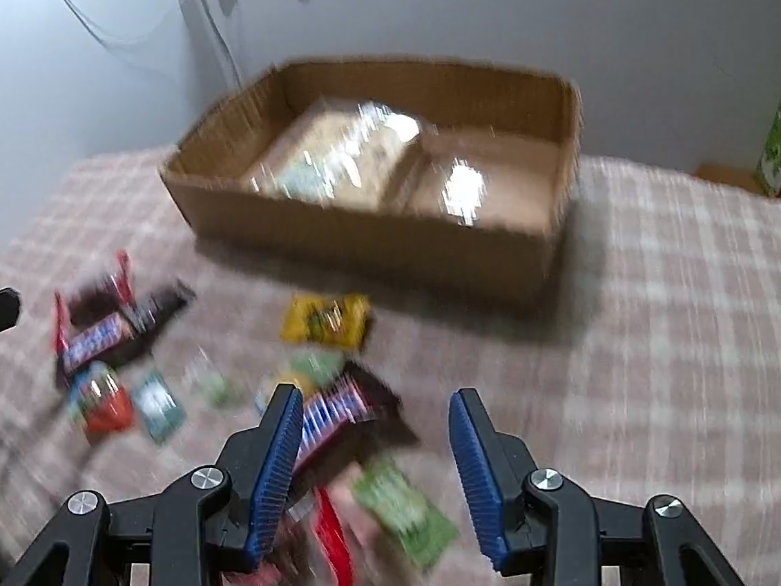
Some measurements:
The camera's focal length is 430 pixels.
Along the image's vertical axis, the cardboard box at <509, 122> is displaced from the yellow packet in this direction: up.
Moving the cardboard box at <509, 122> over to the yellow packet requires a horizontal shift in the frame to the left.
